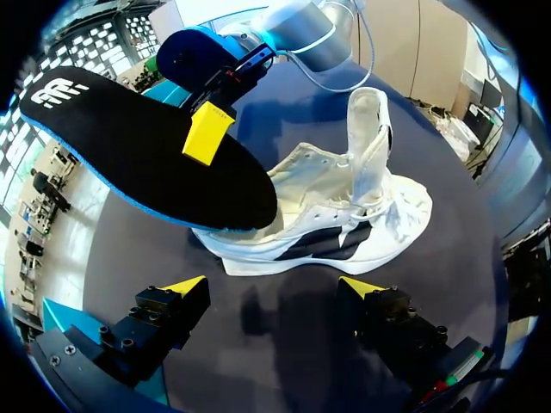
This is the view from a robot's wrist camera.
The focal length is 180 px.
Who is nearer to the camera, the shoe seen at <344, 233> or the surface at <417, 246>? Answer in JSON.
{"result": "shoe seen at <344, 233>"}
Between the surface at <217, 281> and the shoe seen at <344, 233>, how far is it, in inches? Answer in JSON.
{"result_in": 6.6}
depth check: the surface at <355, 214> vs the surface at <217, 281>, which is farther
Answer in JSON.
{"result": "surface at <217, 281>"}
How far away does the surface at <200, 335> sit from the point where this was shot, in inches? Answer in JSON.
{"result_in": 7.2}
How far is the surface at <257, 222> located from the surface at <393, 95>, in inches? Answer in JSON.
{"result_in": 23.9}
